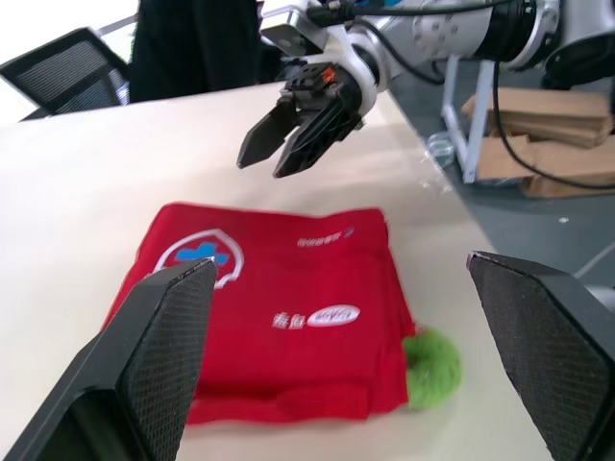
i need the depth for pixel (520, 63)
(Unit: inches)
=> The depth is 12.6 in.
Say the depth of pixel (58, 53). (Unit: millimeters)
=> About 899 mm from the camera.
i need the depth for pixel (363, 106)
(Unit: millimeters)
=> The camera is 305 mm from pixel (363, 106).
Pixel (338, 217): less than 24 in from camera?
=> Yes.
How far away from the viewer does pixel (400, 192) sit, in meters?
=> I'd say 0.375 m.
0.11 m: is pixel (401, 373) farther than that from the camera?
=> Yes.
